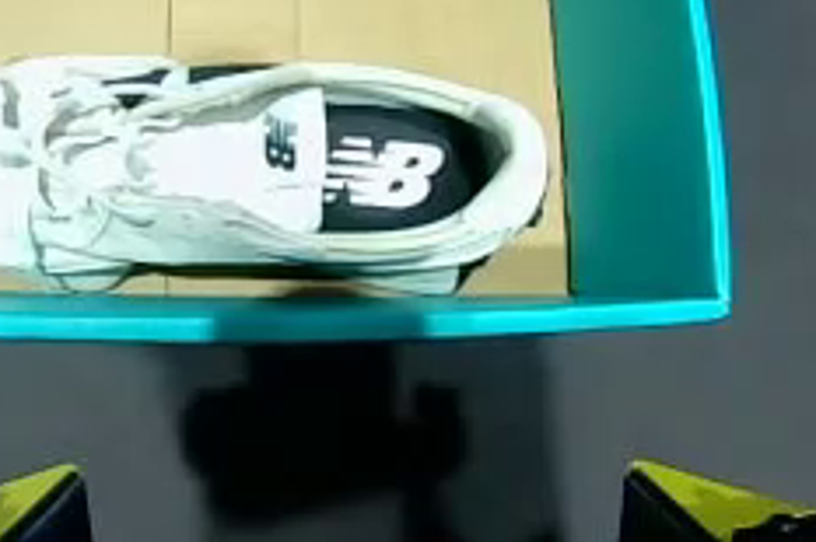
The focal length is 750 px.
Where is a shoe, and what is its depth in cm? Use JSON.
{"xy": [64, 169], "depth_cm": 26.7}
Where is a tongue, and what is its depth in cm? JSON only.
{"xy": [257, 162], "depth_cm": 27.0}
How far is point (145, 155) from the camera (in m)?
0.267
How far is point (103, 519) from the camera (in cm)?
34.6
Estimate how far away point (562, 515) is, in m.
0.379
